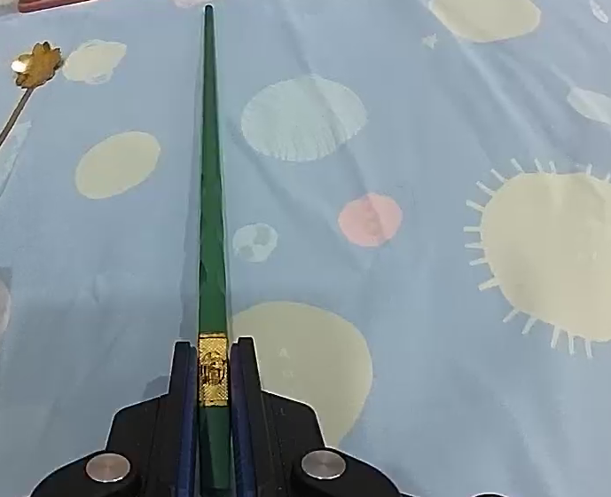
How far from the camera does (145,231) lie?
0.555ft

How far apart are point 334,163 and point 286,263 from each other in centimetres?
4.3

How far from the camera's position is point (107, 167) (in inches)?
7.55

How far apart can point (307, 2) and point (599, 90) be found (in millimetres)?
147

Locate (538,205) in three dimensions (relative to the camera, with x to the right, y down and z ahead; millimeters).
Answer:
(73, -12, 161)

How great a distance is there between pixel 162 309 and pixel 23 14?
27.4 centimetres

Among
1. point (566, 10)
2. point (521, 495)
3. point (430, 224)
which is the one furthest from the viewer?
point (566, 10)

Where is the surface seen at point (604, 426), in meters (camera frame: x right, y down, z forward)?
(0.075, 0.043, 0.116)

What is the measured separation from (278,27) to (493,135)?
117 millimetres

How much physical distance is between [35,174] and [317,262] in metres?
0.12

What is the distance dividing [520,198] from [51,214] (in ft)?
0.52

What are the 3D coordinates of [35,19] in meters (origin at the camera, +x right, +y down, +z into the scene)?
(-0.167, -0.146, 0.295)

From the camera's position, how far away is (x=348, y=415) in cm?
12.6

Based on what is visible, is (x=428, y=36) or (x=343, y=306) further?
(x=428, y=36)

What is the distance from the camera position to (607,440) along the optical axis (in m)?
0.11

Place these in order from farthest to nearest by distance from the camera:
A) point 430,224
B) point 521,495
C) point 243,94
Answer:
point 243,94
point 430,224
point 521,495

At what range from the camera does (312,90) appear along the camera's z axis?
0.21 m

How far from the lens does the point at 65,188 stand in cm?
18.7

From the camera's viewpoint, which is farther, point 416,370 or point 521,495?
point 416,370

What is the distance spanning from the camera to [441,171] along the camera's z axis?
0.17 m

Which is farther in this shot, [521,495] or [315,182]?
[315,182]

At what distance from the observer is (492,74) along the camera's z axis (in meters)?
0.20

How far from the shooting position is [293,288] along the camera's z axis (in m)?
0.15
